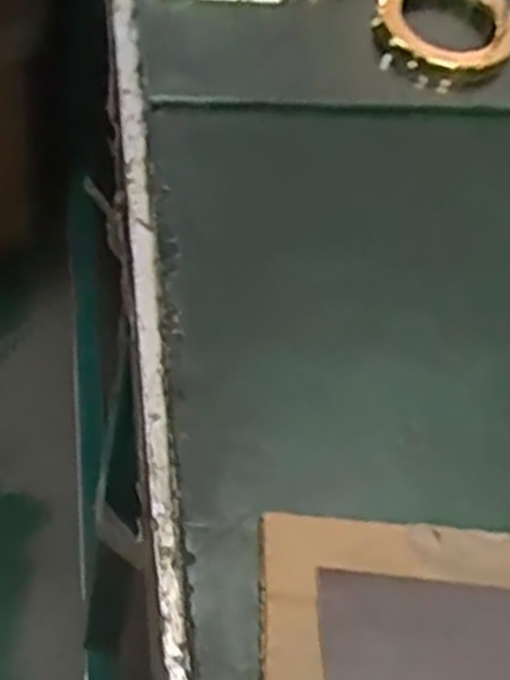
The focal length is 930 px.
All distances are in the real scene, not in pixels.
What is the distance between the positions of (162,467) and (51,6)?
82.5 centimetres

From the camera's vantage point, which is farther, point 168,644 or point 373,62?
point 373,62

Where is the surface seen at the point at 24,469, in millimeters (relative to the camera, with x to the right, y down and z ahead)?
(-296, 166, 1167)

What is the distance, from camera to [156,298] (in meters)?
0.44

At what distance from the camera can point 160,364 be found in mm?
420

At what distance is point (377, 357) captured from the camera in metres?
0.45

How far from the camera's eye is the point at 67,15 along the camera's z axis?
1084mm

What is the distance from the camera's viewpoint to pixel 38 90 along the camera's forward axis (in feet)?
3.52

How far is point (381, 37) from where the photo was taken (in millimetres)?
573

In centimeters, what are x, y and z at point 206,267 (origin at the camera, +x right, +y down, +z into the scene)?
(-2.4, -3.3, 44.6)

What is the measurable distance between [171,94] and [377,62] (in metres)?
0.13

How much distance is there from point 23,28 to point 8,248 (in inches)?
11.10

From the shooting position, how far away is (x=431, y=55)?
1.874 feet

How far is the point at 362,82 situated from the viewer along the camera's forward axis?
573mm

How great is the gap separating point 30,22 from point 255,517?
0.84 meters

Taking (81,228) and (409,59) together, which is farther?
(81,228)

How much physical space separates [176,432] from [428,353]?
132 mm

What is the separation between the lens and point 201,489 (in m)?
0.39

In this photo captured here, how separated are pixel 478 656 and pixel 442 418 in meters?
0.12

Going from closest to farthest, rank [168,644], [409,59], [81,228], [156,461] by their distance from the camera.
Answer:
[168,644] < [156,461] < [409,59] < [81,228]

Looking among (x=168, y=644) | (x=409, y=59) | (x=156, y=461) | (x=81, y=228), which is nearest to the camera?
(x=168, y=644)

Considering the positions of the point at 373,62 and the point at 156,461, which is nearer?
the point at 156,461

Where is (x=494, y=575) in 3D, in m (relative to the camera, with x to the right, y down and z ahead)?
(0.097, 0.097, 0.384)
